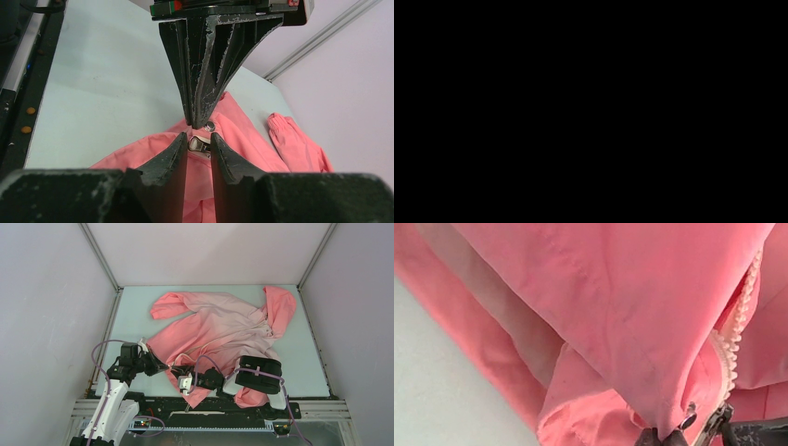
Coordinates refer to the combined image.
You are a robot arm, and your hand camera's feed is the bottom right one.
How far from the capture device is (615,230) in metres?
0.163

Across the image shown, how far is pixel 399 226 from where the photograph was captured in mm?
184

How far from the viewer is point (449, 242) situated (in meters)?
0.191

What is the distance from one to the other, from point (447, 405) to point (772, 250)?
0.230 meters

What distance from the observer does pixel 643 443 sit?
0.409 ft

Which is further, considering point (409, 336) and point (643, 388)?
point (409, 336)

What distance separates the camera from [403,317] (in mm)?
194

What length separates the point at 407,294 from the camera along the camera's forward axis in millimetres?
193

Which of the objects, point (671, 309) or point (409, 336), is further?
point (409, 336)

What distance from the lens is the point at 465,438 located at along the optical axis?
223 millimetres

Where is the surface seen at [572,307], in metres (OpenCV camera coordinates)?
(-0.006, -0.009, 0.165)

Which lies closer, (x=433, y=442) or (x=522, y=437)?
(x=433, y=442)

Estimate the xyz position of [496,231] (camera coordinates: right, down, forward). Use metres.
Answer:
(-0.031, -0.035, 0.173)

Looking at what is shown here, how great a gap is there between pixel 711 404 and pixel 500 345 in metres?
0.105

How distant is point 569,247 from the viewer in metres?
0.168

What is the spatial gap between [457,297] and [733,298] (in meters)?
0.111

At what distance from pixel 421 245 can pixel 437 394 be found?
62 mm

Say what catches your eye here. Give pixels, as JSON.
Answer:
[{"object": "whitish zipper teeth", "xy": [735, 335]}]
